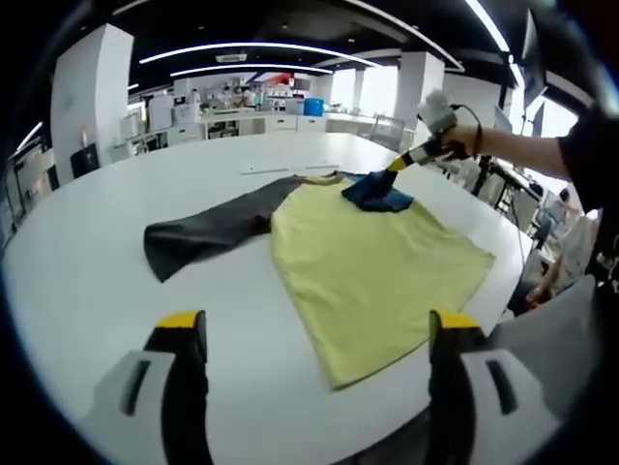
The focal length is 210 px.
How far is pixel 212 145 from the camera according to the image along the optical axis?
30.96 inches

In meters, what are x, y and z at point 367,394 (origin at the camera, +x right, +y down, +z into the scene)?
(0.044, 0.144, 0.131)

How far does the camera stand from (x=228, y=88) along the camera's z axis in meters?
4.522

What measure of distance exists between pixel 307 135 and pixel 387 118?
2.240m

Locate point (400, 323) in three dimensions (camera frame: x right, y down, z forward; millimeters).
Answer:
(93, 103, 196)

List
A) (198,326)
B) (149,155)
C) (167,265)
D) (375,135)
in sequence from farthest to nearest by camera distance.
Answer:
(375,135) > (149,155) > (167,265) > (198,326)

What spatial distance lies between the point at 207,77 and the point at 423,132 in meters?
6.104

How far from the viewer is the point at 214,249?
266mm

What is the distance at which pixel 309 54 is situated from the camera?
178.27 inches

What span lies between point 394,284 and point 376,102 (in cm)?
571.3

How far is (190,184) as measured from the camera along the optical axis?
437 millimetres

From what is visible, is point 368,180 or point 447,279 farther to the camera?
point 368,180

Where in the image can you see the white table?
(77, 281)

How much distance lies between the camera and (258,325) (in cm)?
18.4

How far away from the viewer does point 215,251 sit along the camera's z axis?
0.866 feet

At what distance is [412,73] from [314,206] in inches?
182.52

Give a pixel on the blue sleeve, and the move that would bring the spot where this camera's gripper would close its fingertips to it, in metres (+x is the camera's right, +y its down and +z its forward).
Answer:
(378, 193), offset (0.134, -0.127, 0.294)

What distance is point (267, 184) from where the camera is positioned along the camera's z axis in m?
0.447

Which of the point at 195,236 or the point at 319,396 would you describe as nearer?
the point at 319,396
